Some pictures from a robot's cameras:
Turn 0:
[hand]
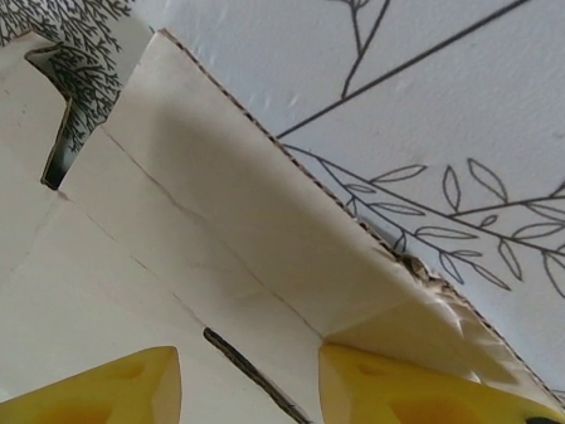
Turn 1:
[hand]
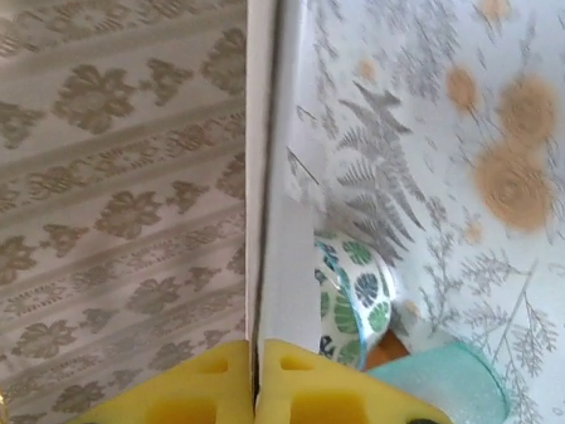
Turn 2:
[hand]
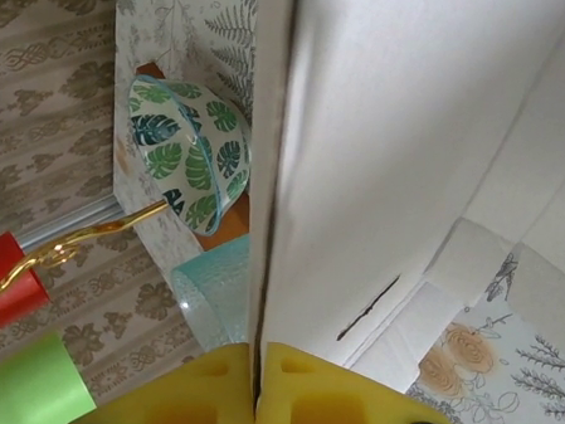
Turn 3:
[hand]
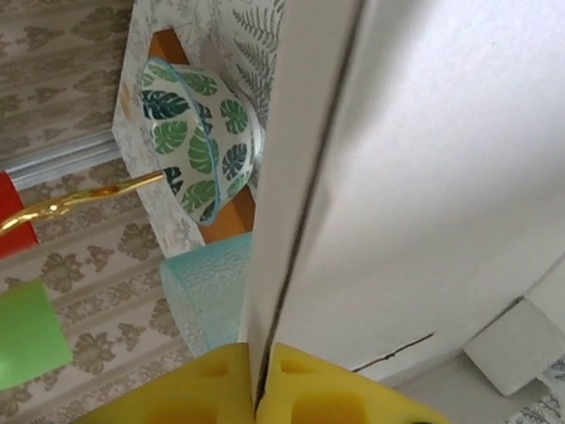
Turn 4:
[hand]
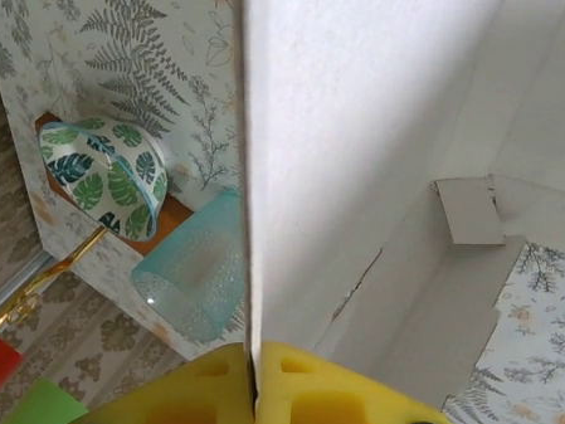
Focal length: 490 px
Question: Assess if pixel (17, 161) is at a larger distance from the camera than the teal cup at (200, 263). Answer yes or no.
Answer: Yes

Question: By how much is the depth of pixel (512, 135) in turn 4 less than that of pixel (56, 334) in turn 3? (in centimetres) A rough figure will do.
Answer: 18 cm

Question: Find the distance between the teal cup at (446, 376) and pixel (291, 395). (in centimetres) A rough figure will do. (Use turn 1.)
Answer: ~25 cm

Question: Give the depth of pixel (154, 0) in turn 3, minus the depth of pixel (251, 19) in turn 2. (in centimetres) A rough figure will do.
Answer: 14 cm

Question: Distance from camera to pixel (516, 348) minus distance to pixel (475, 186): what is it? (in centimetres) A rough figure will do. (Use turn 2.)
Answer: ~4 cm

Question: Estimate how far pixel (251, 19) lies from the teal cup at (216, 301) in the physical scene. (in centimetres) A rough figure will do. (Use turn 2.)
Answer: ~17 cm

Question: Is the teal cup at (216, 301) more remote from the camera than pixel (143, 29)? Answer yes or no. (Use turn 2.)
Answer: No

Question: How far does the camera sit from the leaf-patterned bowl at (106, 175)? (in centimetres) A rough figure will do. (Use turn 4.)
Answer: ~44 cm

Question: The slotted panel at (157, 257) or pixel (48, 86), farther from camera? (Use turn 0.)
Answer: The slotted panel at (157, 257)

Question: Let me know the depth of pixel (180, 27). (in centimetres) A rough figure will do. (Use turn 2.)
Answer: ~36 cm

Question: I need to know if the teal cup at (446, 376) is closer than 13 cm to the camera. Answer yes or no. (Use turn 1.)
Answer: No

